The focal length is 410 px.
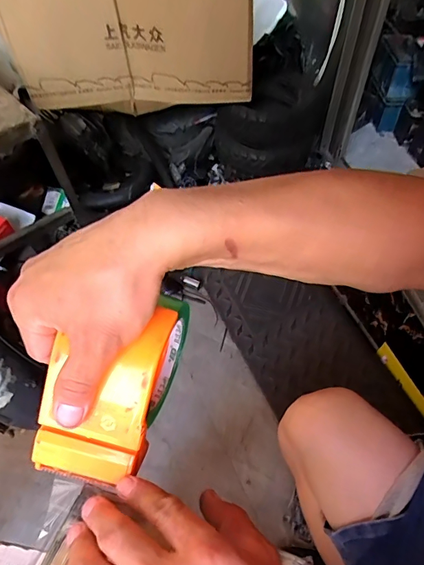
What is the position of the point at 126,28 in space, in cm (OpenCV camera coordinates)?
(-16.7, -51.5, 104.1)

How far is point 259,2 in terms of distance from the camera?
49.26 inches

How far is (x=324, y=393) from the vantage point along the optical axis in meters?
0.478

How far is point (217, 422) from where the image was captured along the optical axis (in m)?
0.833

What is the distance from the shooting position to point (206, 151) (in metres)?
1.316

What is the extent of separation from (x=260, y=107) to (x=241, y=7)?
22.8 centimetres

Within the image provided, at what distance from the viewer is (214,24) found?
0.982 meters

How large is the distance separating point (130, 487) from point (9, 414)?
1.421 feet

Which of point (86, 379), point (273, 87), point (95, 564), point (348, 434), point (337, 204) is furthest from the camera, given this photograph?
point (273, 87)

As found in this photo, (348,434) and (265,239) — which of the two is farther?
(348,434)

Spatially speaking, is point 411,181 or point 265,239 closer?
point 265,239

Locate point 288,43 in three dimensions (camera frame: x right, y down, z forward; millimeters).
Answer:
(217, -592, 1206)

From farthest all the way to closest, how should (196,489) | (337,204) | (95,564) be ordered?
(196,489) → (337,204) → (95,564)

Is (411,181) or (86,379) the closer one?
(86,379)

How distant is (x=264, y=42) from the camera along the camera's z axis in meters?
1.166

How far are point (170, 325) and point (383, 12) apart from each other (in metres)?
0.959

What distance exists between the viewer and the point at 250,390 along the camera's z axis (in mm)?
877

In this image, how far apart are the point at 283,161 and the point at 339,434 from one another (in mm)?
847

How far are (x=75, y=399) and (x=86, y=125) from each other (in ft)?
3.738

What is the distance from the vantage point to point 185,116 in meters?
1.273

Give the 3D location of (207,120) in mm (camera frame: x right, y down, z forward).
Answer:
(7, -422, 1274)

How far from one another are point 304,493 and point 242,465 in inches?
13.00

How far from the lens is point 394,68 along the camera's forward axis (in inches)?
49.94
